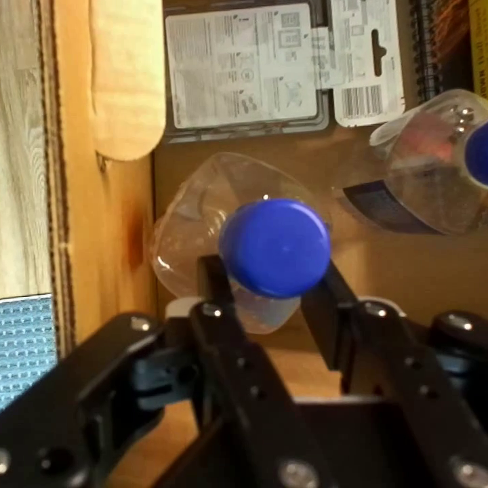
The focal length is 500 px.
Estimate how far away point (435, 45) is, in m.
0.359
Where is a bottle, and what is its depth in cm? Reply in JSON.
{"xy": [451, 163], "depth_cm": 22.3}
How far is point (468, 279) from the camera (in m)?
0.373
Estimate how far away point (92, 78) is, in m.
0.179
